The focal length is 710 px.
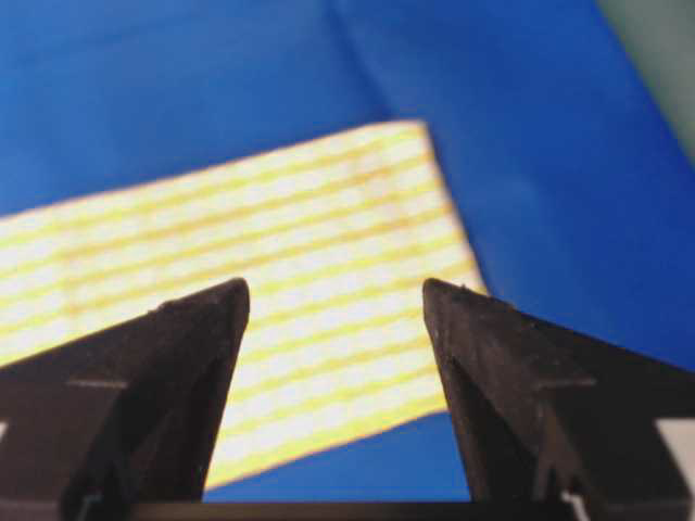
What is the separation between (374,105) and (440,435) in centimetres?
16.1

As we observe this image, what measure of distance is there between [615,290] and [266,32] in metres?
0.212

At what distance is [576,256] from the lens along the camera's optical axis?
12.42 inches

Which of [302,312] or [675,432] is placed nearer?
[675,432]

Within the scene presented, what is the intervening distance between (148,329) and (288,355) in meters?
0.189

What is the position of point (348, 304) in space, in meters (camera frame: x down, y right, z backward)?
(0.015, 0.002, -0.305)

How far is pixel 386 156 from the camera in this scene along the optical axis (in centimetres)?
33.2

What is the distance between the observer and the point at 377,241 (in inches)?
12.45

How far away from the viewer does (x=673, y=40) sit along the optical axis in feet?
1.136

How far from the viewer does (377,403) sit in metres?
0.289

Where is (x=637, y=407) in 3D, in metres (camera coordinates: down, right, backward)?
(0.016, 0.034, -0.081)

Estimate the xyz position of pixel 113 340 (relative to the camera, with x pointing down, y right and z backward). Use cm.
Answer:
(1.0, -3.3, -10.2)

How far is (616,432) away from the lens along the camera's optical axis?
76mm

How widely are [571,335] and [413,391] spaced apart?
0.190 meters

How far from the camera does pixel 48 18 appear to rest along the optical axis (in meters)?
0.362

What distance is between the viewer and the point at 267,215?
0.321m

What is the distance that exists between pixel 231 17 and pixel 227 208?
0.363 feet

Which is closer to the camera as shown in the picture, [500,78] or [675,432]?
[675,432]

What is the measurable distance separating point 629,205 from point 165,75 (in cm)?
23.1

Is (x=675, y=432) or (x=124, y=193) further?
(x=124, y=193)

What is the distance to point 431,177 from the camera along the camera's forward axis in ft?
1.076
